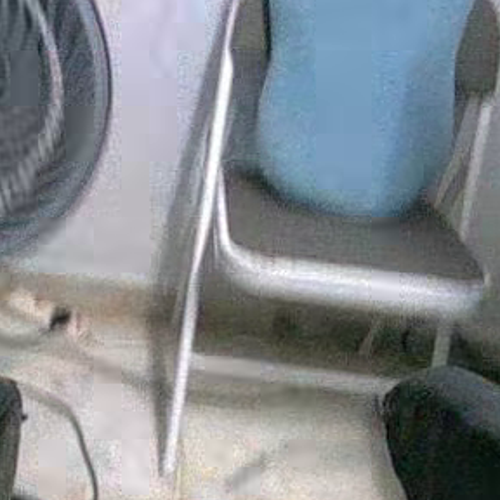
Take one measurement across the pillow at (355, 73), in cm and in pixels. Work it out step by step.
Actual size ~ 25.7 cm
Opposite edges: (270, 67), (453, 82)
Size in pixels = sqrt((453 - 270)**2 + (82 - 67)**2) = 184 px
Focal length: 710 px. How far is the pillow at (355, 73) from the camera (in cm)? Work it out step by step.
Distance from the camera = focal length * actual size / size in pixels = 710 * 25.7 / 184 = 99.2 cm
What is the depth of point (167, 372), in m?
1.272
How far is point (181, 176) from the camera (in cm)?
125.4
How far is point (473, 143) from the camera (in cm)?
104.4
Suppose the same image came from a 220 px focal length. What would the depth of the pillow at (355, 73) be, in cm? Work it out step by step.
Distance from the camera = focal length * actual size / size in pixels = 220 * 25.7 / 184 = 30.7 cm
